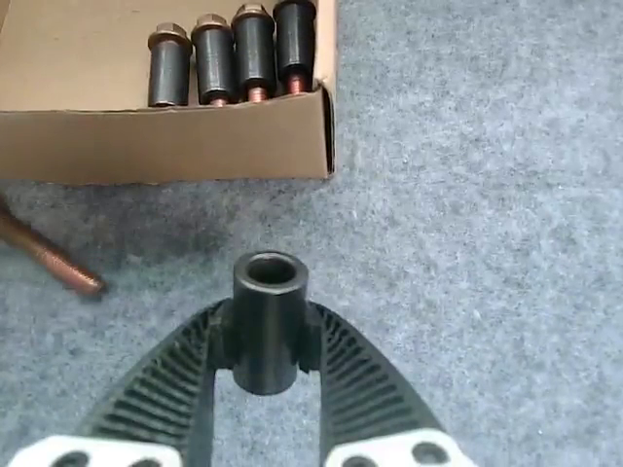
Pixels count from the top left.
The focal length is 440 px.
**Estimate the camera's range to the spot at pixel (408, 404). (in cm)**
8.8 cm

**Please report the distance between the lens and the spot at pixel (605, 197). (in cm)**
19.5 cm

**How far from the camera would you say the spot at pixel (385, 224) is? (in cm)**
19.9 cm

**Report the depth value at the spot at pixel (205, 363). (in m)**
0.099 m

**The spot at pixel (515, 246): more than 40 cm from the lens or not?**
no

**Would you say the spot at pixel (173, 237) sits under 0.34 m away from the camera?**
yes

